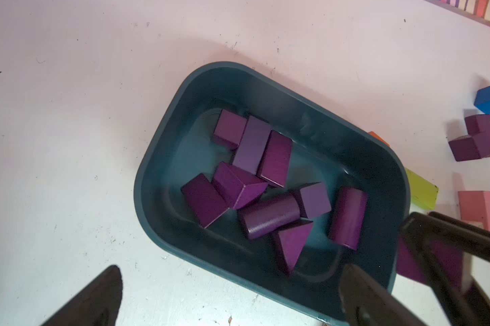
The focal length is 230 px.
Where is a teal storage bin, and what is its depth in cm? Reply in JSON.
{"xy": [338, 156], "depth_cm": 27.2}
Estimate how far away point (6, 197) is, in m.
0.213
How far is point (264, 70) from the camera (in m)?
0.289
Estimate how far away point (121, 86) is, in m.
0.250
